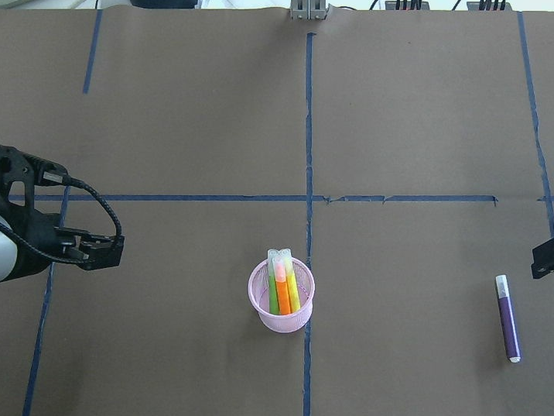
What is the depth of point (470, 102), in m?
0.972
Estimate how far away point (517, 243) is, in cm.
87.3
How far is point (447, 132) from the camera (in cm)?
94.5
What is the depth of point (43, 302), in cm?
82.8
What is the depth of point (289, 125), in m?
0.946
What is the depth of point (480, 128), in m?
0.947
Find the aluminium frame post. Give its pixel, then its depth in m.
(306, 1), 0.992 m
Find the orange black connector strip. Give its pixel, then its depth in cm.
(398, 5), 113.3 cm
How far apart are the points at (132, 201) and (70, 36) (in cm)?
38.5
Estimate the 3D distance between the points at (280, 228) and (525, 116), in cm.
48.4
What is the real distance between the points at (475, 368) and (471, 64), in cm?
55.9
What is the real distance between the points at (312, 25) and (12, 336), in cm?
74.5
